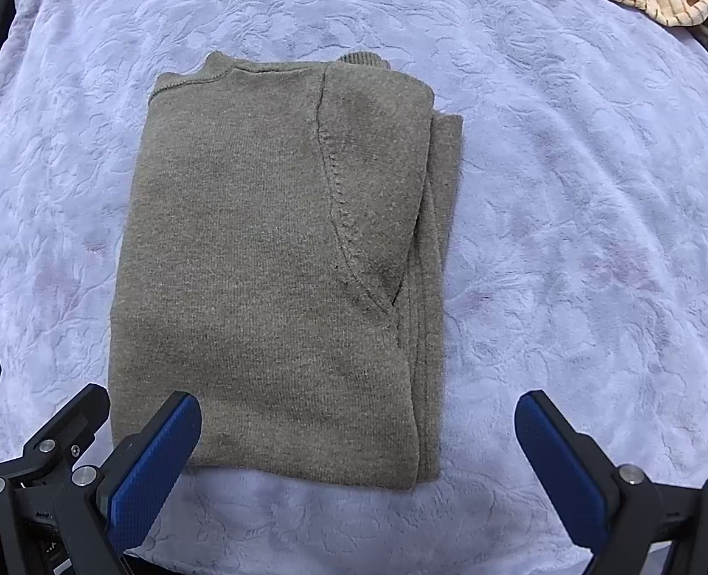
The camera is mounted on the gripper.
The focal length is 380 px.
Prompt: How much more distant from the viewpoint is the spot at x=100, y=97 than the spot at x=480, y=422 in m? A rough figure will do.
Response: 0.07 meters

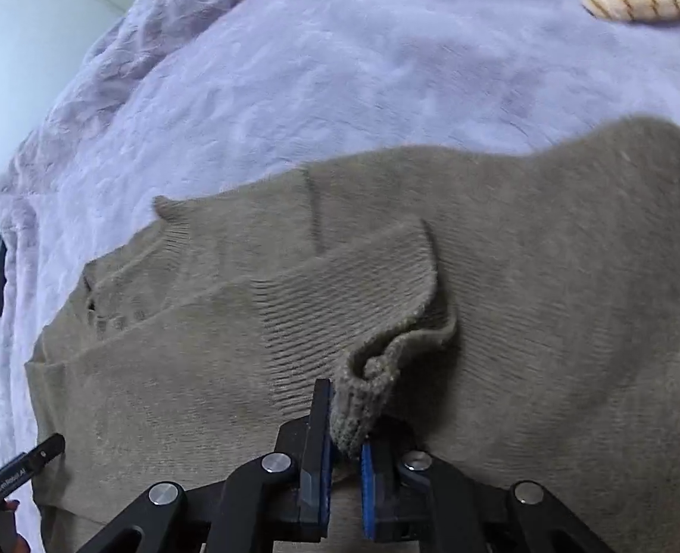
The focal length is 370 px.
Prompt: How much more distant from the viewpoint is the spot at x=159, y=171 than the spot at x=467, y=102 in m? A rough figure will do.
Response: 0.12 meters

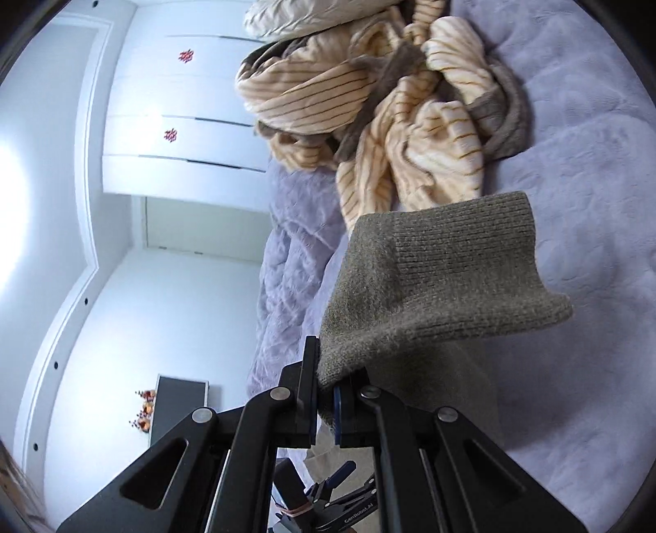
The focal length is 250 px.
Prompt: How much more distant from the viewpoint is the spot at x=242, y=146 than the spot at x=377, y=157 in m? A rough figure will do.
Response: 1.57 meters

